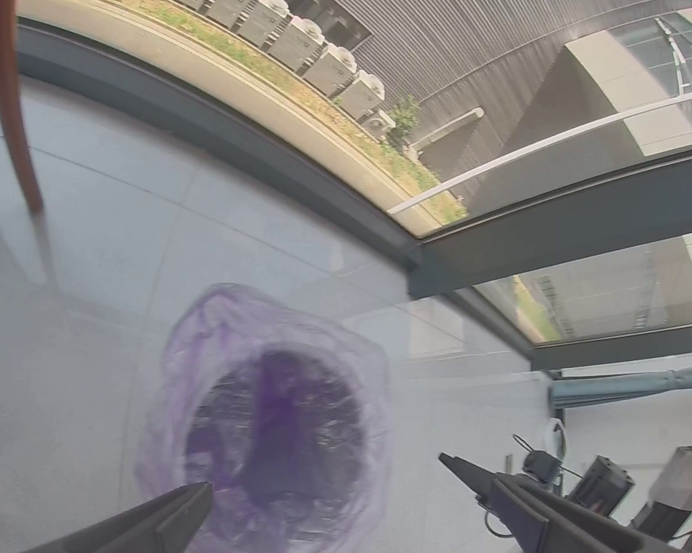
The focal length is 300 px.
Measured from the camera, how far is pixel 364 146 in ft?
2.22

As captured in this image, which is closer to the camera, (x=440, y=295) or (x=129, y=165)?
(x=129, y=165)

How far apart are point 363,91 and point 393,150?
154 mm

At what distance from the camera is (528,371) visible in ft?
5.47

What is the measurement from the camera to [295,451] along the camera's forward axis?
1.622 feet

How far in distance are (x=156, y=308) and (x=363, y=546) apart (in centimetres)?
69.4

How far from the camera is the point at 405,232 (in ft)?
2.85

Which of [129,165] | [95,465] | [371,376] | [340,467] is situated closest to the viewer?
[95,465]

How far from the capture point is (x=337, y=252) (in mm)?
720

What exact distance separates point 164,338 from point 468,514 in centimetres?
122.1

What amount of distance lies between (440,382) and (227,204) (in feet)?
2.59

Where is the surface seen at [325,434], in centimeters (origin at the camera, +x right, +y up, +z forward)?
(-4.1, -31.9, 54.9)

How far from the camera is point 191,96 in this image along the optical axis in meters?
0.50

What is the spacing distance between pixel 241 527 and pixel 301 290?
1.529 ft

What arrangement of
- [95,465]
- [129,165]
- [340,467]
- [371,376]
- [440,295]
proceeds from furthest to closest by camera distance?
[440,295] → [371,376] → [340,467] → [129,165] → [95,465]

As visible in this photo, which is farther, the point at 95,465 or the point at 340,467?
the point at 340,467

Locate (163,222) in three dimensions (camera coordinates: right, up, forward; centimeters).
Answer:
(-30.0, 10.0, 45.7)

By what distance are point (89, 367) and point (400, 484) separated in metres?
0.75

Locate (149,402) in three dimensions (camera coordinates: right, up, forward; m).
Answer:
(-0.289, -0.172, 0.361)

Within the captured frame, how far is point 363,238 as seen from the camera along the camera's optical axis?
793 mm

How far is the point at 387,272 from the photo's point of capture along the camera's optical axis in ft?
2.74

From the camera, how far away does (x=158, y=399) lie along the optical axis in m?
0.37

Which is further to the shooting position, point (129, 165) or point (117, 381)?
point (129, 165)
